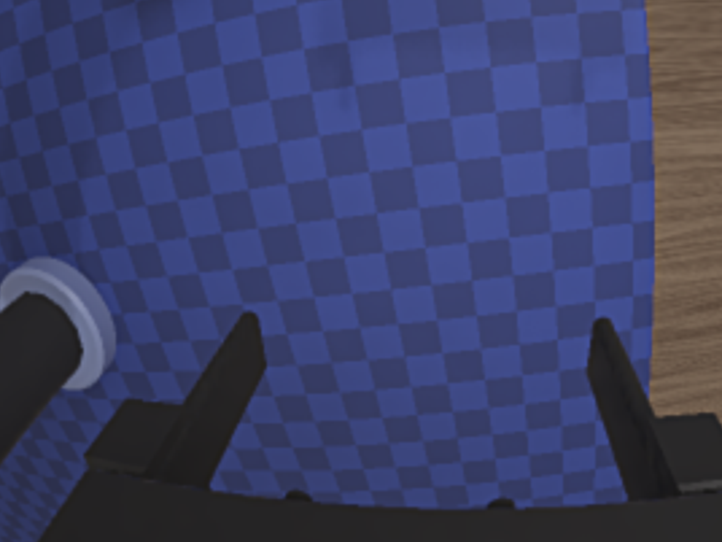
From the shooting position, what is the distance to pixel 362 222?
0.966 ft

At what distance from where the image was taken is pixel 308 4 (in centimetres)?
25.2

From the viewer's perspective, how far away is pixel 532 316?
0.303 meters

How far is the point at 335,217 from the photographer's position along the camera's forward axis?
0.296 metres

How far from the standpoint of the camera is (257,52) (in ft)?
0.870

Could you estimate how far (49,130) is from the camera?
0.989 feet

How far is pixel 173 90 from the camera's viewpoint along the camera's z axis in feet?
0.918

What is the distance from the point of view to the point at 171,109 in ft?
0.934
